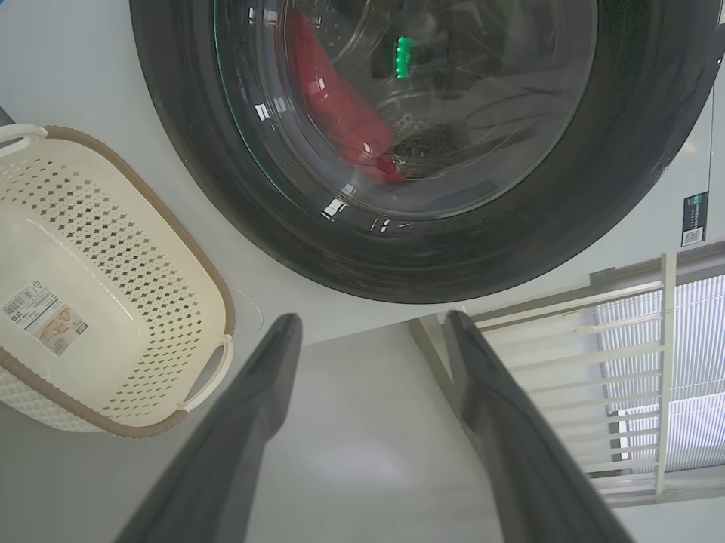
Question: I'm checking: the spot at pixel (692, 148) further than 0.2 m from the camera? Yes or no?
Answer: yes

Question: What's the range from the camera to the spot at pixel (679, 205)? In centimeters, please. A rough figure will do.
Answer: 40 cm

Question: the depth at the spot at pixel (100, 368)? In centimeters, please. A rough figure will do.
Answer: 47 cm

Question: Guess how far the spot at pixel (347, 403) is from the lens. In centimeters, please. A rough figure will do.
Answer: 104 cm

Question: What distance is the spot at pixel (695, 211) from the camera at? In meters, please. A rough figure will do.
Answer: 0.40 m

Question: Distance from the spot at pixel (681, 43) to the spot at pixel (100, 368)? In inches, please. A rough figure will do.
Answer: 27 in

